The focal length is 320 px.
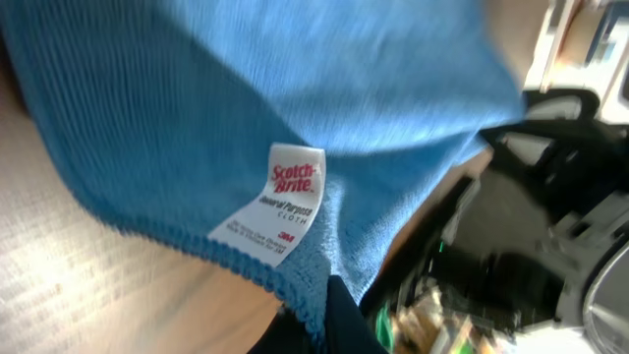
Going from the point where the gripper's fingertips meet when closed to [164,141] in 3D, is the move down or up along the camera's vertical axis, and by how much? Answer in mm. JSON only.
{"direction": "up", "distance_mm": 48}

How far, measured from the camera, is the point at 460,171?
540 mm

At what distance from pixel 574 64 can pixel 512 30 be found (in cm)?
69.9

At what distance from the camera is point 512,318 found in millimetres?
366

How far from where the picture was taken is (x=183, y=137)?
0.130 meters

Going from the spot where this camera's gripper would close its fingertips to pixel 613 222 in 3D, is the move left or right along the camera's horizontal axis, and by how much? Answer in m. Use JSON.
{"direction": "right", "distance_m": 0.203}

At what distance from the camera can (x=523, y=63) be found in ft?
2.181

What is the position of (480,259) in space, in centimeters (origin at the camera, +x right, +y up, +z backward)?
(21.3, -10.5, -41.3)

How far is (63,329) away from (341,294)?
0.401ft

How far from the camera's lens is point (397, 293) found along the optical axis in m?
0.389

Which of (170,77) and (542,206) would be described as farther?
(542,206)

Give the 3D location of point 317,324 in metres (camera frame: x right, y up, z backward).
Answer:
(0.000, -0.031, -0.066)

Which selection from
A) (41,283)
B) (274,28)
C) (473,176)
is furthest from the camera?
(473,176)

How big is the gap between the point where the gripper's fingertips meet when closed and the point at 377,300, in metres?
0.308

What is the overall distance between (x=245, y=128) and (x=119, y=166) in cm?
5.5

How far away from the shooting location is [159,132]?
12.3cm

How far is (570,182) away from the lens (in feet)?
0.750

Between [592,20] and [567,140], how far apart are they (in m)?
1.038

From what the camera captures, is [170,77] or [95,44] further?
[170,77]

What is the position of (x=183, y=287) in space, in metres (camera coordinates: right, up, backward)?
(-0.070, -0.057, -0.166)

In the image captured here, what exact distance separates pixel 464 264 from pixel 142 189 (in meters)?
0.408

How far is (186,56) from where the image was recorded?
12.3cm

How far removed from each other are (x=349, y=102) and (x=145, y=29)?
118mm

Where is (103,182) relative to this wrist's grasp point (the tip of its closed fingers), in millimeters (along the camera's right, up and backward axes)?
(-74, 32, -16)

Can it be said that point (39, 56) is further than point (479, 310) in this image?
No

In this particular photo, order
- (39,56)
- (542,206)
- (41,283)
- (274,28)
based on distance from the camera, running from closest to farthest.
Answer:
(39,56)
(41,283)
(274,28)
(542,206)

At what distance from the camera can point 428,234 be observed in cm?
45.4
